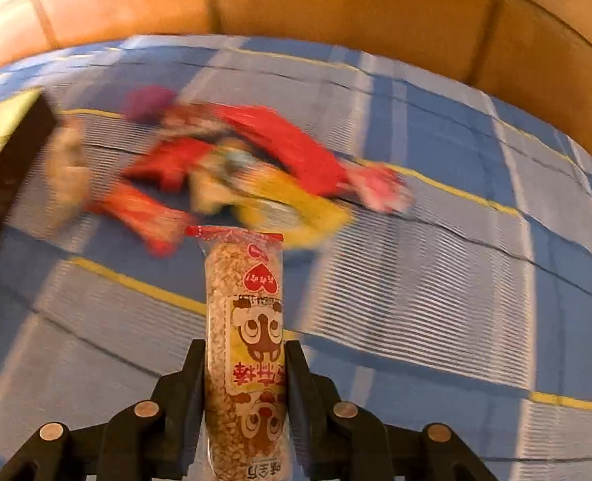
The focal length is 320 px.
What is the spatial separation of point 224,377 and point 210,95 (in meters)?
0.287

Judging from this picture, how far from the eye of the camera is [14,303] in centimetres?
16.2

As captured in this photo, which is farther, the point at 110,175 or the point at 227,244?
the point at 110,175

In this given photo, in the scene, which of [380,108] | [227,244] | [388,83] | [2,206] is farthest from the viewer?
[388,83]

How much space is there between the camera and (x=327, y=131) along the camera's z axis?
0.895 feet

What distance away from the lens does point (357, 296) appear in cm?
19.4

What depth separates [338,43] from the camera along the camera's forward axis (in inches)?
15.42

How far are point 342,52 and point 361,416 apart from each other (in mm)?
411

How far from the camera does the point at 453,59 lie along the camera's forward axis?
1.180ft

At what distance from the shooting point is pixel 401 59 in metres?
0.386

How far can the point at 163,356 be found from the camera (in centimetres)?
16.2

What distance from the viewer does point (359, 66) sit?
1.119 feet

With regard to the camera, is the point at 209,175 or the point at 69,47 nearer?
the point at 209,175

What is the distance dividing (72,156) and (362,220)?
21.9cm

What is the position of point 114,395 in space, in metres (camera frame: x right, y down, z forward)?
(-0.102, 0.089, 0.145)

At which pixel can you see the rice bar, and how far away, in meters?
[243,347], 0.093 meters

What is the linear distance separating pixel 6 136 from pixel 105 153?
0.101 metres

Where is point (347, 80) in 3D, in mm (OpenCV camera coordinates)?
(63, -178, 321)
